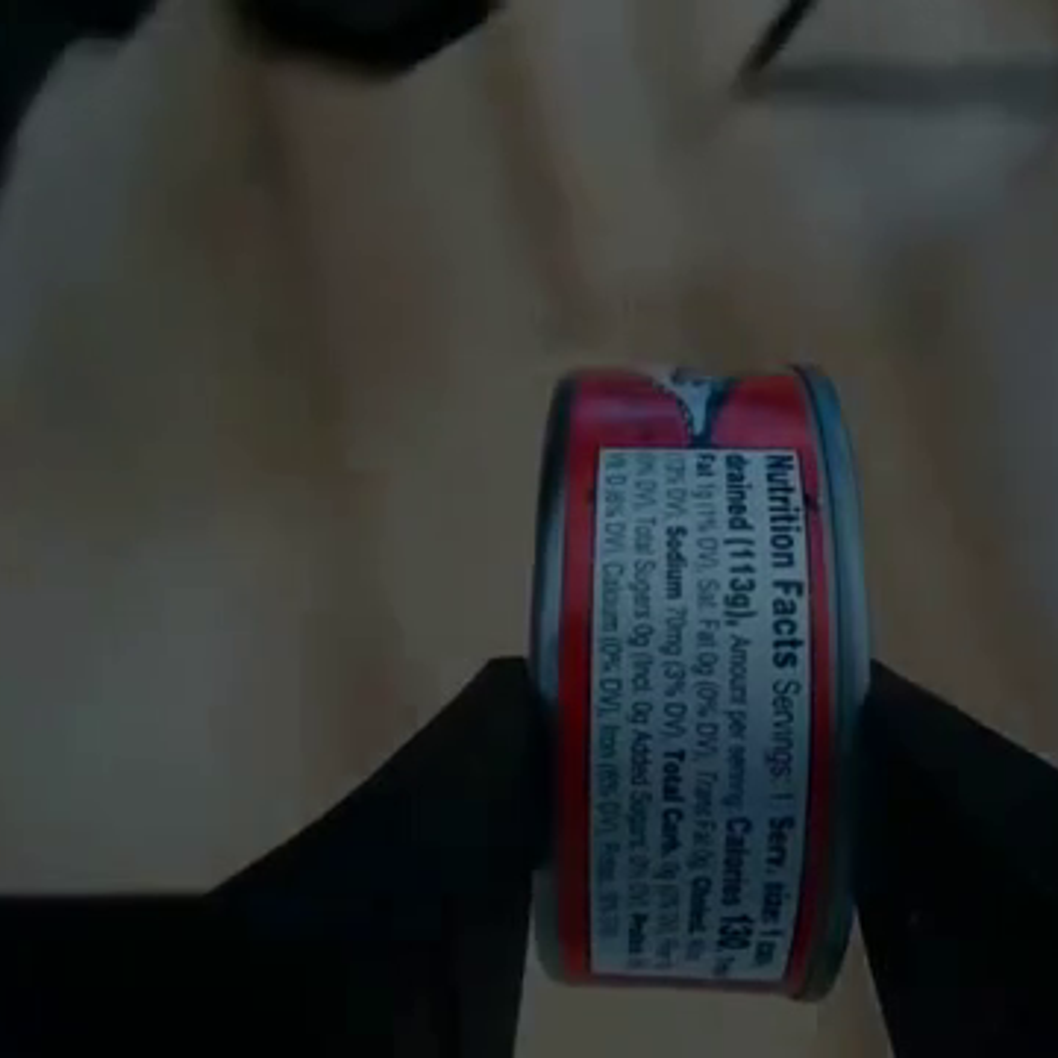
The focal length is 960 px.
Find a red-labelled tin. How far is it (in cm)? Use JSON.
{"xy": [692, 677], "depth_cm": 8.8}
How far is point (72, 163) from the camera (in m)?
0.268
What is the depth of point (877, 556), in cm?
31.8
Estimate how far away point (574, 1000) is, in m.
0.249
